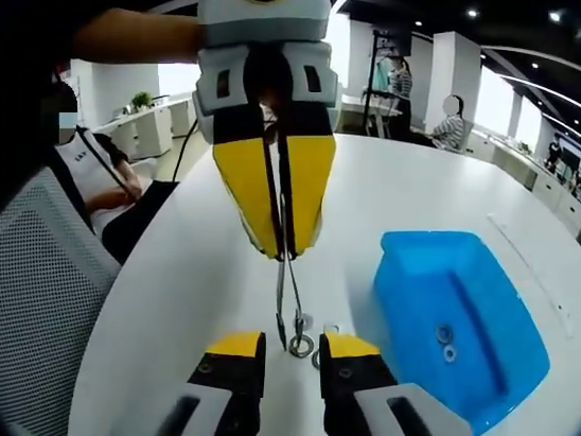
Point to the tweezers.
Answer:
[280, 292]

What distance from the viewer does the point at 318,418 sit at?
9.8cm

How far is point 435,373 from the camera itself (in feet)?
0.27

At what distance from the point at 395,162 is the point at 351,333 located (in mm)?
446

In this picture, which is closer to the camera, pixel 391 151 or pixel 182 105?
pixel 391 151

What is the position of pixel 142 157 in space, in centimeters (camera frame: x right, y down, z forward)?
(-226.1, -96.3, 281.1)

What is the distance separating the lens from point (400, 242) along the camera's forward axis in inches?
6.81

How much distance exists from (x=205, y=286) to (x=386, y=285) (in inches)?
6.21

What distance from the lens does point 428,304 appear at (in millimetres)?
168

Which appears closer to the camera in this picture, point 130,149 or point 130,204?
point 130,204

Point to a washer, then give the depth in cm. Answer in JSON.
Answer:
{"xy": [301, 346], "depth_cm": 14.4}

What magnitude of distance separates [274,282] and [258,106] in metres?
0.15

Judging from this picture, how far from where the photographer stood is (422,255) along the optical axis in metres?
0.18

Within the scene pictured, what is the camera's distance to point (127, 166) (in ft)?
2.37

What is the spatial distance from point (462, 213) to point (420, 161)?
25.7 centimetres

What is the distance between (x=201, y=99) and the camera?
0.09 meters

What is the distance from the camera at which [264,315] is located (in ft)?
0.55

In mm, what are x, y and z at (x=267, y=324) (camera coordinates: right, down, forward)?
(-18, 82, 160)

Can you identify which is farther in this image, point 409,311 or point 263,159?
point 409,311
